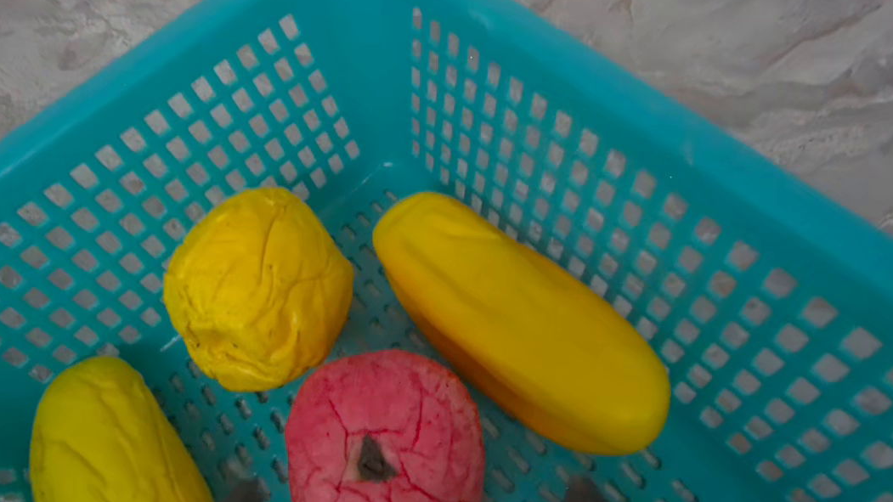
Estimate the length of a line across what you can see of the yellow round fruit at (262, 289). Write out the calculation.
Real span ≈ 6.8 cm
Endpoints: (186, 344), (332, 239)
Span in the image = √((332 − 186)² + (344 − 239)²) = 180 px
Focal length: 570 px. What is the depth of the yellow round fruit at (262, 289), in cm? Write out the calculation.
Distance = focal length × real span ÷ span in the image = 570 × 6.8 ÷ 180 = 21.5 cm
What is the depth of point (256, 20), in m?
0.243
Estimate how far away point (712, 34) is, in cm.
31.5
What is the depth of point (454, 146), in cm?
26.1
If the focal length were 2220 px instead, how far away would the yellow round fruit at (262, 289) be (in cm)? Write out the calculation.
Distance = focal length × real span ÷ span in the image = 2220 × 6.8 ÷ 180 = 83.9 cm
